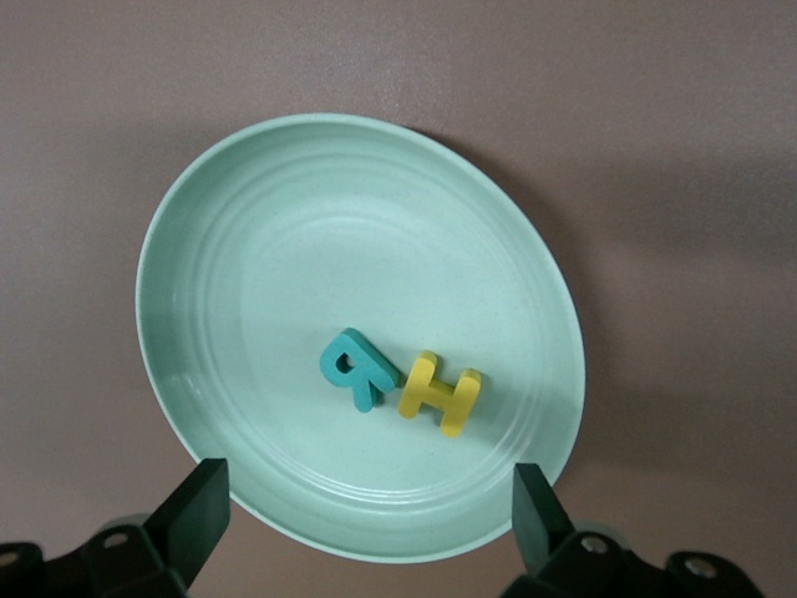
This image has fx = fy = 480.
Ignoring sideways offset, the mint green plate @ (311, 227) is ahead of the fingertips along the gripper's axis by 5.4 centimeters.
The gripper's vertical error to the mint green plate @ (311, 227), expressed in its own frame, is 9.1 centimeters up.
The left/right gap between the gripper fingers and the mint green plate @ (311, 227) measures 2.9 centimeters left.
